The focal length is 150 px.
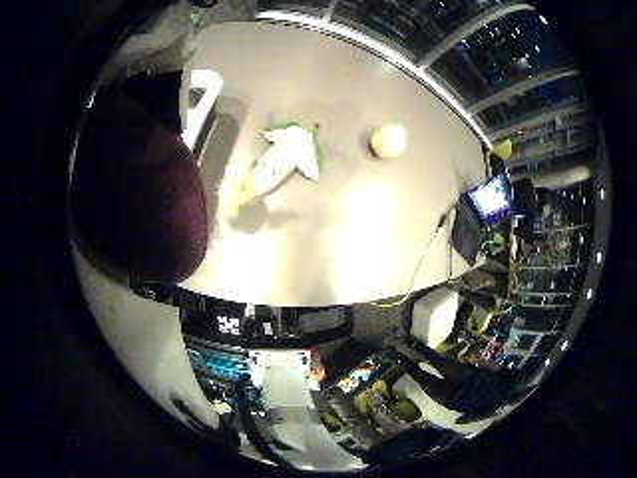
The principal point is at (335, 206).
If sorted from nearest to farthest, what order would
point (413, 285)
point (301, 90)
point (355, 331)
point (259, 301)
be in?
point (259, 301) < point (301, 90) < point (413, 285) < point (355, 331)

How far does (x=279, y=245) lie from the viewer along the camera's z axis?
0.298m

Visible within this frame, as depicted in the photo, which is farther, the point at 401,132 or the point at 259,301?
the point at 401,132

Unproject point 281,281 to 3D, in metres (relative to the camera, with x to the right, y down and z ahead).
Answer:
(-0.123, 0.179, 0.289)

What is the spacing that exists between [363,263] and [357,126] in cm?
37.8

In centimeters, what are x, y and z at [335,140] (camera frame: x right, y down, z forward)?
(-0.6, -15.4, 37.4)

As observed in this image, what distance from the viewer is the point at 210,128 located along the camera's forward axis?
0.764 feet

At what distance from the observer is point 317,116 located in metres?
0.363

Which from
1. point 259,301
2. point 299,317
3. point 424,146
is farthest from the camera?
point 299,317

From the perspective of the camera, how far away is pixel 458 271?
0.544 meters

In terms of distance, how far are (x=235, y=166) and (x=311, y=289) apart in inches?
12.73

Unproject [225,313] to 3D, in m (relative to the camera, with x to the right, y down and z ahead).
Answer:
(-0.285, 0.290, 0.259)

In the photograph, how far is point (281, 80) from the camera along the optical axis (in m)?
0.334

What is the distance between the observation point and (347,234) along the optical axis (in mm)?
358

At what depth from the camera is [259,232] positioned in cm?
28.7

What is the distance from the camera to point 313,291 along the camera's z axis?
31.1 cm

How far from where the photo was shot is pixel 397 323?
1144 millimetres

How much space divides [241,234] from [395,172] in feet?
1.433

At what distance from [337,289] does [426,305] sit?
1.322m

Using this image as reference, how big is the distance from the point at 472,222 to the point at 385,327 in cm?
122.1

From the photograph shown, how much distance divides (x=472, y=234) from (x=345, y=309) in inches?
38.90

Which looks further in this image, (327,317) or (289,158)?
(327,317)

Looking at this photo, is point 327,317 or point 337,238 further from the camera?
point 327,317
